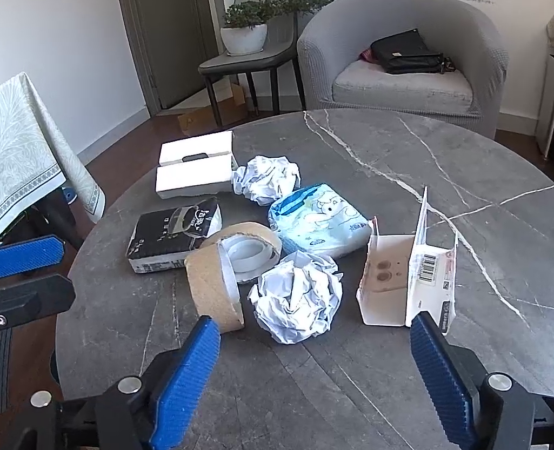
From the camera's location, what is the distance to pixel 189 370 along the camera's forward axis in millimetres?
89

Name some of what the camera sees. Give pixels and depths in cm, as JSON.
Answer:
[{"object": "crumpled paper", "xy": [296, 300], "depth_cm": 17.1}]

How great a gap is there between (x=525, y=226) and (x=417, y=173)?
0.117 meters

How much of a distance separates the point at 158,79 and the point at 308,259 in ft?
8.491

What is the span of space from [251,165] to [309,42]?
0.869 m

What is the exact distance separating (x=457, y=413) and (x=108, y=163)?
7.061 ft

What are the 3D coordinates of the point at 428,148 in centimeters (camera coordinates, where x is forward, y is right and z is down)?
(33.2, 16.6, -8.6)

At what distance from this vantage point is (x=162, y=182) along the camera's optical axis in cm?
30.3

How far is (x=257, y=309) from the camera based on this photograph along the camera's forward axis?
173 mm

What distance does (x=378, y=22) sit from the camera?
4.007 ft

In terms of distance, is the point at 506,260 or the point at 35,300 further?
the point at 506,260

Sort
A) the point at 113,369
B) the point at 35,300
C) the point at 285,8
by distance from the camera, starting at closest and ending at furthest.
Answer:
the point at 35,300
the point at 113,369
the point at 285,8

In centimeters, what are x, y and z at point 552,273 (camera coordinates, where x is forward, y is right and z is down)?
(17.7, 19.7, 3.5)

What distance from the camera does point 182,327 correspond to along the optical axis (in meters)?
0.210

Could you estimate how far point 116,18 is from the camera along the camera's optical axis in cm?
182.7

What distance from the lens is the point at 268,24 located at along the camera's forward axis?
4.603ft

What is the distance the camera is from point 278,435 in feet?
0.476
